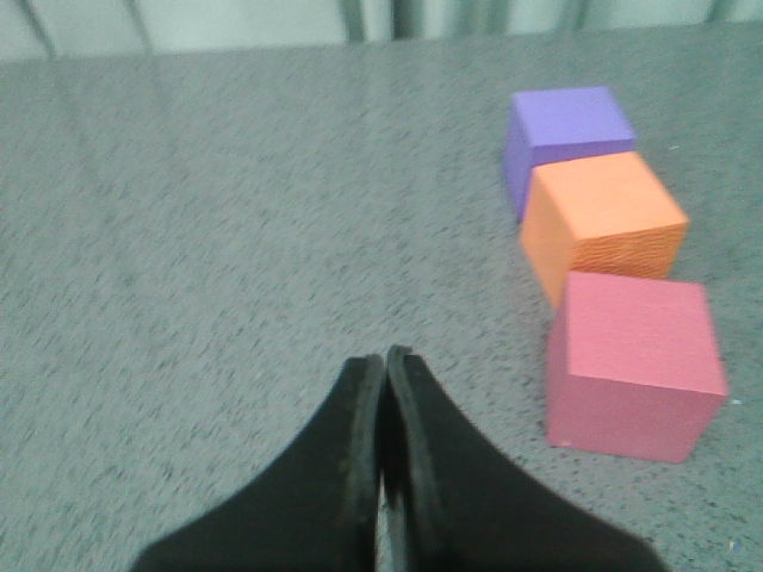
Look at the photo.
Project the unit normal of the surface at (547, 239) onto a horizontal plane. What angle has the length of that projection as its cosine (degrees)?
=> 1
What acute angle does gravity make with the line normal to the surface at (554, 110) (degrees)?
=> 1
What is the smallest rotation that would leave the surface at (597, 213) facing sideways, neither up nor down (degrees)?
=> 89
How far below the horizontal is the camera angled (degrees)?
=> 48
